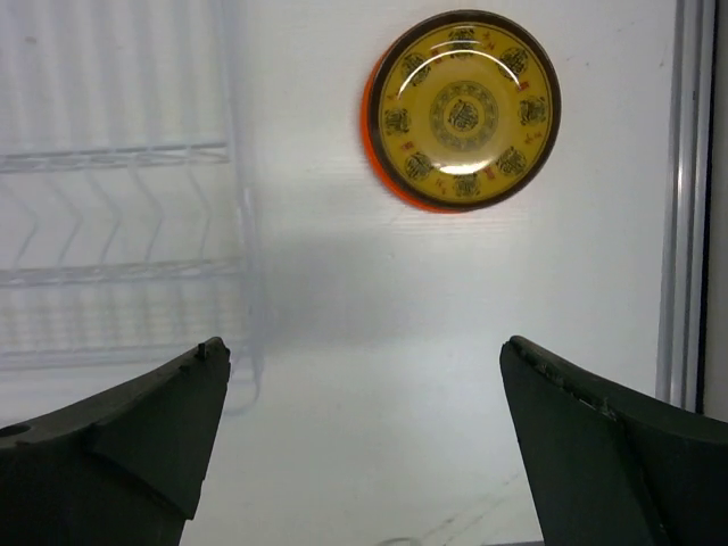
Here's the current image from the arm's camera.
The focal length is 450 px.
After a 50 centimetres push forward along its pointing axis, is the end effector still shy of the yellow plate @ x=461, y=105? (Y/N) N
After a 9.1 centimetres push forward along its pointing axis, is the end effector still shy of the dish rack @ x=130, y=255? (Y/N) Y
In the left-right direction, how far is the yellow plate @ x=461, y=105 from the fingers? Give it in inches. 3.1 inches right
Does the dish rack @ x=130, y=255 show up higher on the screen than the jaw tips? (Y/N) Y
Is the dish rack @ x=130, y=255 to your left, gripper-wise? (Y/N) Y
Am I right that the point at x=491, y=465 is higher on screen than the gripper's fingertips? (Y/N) N
